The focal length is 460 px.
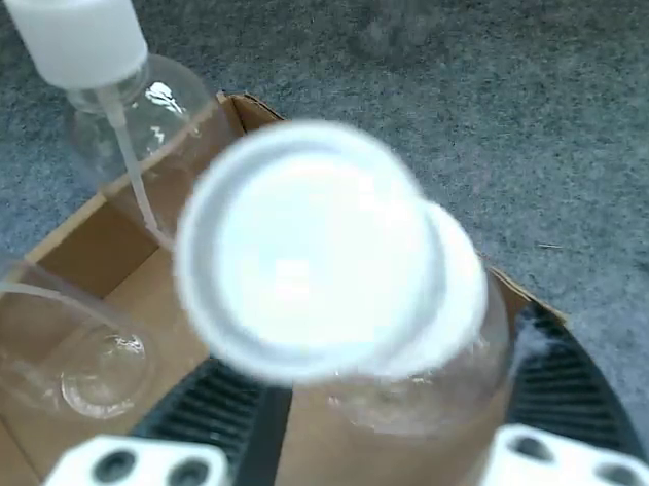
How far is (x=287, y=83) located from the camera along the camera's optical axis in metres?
0.235

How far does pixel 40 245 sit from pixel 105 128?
0.077 m

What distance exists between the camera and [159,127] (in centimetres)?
11.7

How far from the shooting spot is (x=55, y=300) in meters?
0.162

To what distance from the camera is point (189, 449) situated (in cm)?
7.5

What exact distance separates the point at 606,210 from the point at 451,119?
0.075 meters

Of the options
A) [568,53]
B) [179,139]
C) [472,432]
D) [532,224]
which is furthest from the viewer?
[568,53]

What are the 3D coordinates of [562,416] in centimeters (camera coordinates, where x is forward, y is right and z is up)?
(7.8, 4.0, -2.9)

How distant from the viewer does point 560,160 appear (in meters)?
0.196

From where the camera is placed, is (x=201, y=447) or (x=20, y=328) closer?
(x=201, y=447)

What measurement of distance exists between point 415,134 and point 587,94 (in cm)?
7.9

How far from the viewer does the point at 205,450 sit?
0.078 m

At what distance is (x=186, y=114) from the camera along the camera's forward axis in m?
0.121

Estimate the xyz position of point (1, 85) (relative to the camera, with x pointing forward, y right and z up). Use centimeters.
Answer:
(26.2, -18.3, 8.9)

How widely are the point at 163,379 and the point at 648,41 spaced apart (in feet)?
0.861

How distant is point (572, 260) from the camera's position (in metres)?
0.178

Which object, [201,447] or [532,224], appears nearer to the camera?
[201,447]

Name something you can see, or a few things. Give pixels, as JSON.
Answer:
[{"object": "held bottle", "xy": [407, 393]}]
